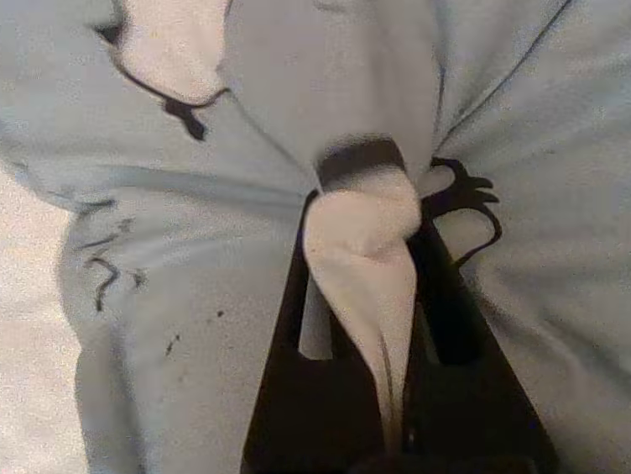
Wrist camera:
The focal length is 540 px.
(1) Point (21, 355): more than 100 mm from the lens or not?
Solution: Yep
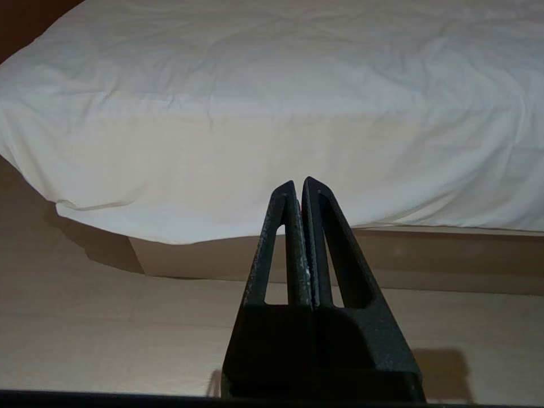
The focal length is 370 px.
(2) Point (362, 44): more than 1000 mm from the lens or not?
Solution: Nope
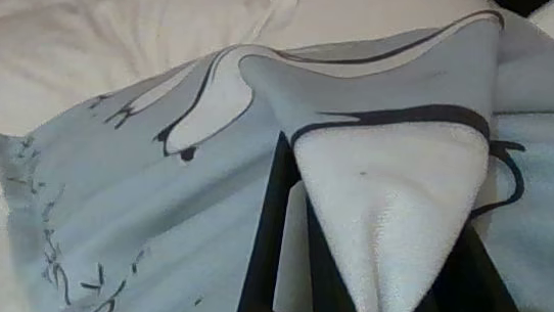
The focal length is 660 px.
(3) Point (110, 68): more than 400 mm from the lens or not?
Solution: Yep
